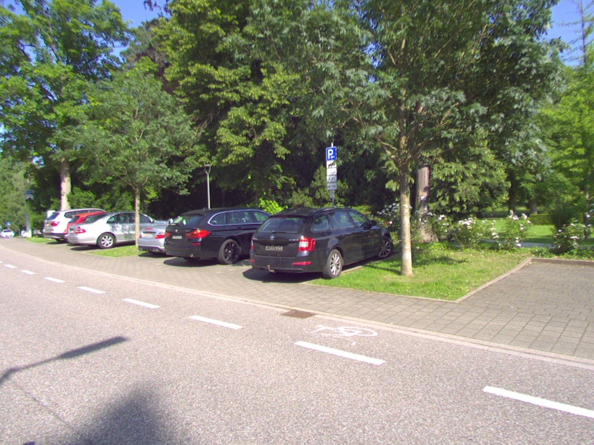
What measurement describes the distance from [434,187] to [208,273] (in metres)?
14.0

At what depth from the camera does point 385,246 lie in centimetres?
1096

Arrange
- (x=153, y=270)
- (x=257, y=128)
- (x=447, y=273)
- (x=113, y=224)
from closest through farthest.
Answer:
1. (x=447, y=273)
2. (x=153, y=270)
3. (x=113, y=224)
4. (x=257, y=128)

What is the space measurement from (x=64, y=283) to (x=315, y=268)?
5856 mm

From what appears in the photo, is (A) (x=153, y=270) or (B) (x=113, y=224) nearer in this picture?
(A) (x=153, y=270)

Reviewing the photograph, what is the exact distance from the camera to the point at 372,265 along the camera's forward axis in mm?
10129

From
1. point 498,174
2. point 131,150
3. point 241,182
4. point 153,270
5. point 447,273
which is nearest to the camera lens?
point 447,273

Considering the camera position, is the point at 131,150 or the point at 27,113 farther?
the point at 27,113

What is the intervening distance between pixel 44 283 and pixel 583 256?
1205 cm

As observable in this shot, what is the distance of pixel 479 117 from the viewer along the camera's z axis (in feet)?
24.1

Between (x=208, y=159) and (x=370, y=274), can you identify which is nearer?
(x=370, y=274)

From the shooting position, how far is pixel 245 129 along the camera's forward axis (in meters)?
22.9

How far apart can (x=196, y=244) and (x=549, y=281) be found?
7707 millimetres

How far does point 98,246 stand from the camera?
56.0 feet

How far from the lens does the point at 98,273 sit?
11.3 metres

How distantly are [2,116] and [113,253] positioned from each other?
51.0ft

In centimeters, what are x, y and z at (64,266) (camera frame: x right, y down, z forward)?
(-714, 131, 1327)

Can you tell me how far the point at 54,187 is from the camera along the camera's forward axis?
105 feet

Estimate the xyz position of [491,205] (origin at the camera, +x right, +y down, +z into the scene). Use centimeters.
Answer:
(923, -80, 2031)

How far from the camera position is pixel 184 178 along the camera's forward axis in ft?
52.1

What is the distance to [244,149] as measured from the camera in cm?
2242

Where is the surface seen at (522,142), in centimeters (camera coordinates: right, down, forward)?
(391, -135, 736)

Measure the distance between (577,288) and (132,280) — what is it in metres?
8.99
